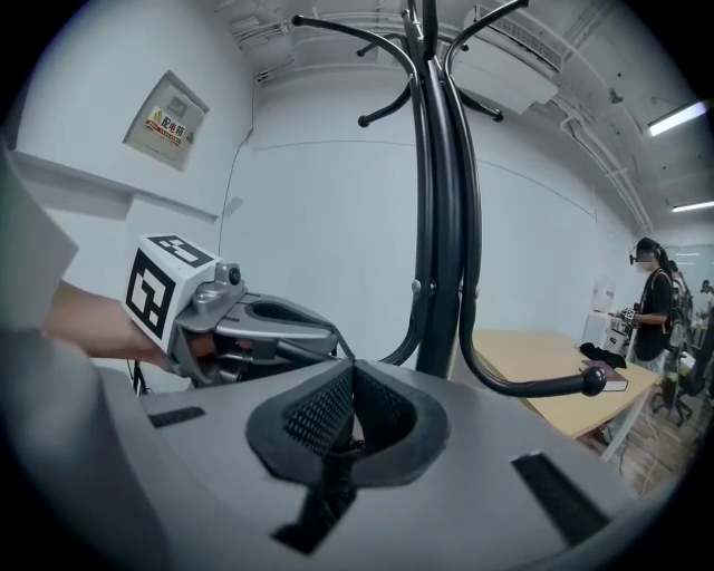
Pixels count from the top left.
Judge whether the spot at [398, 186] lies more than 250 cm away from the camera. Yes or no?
No.
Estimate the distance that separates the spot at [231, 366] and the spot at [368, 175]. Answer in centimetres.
130.3 cm.
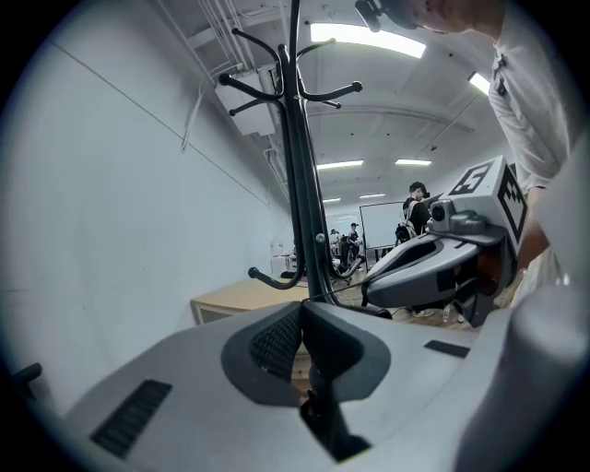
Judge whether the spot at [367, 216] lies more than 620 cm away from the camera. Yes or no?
No.
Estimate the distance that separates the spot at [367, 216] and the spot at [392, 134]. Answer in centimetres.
252.0 cm.
